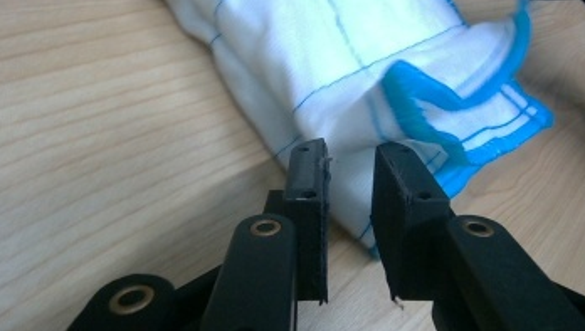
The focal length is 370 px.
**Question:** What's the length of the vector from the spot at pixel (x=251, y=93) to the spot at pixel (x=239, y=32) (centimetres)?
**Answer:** ~2.0 centimetres

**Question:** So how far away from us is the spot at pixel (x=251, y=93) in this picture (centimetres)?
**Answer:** ~12.8 centimetres

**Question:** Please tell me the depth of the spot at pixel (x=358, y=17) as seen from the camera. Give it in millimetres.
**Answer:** ~139 millimetres

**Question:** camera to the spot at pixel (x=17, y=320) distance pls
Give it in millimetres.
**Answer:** ~82 millimetres

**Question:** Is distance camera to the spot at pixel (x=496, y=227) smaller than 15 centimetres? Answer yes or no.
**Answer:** yes

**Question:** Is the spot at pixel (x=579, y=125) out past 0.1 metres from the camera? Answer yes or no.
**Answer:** yes

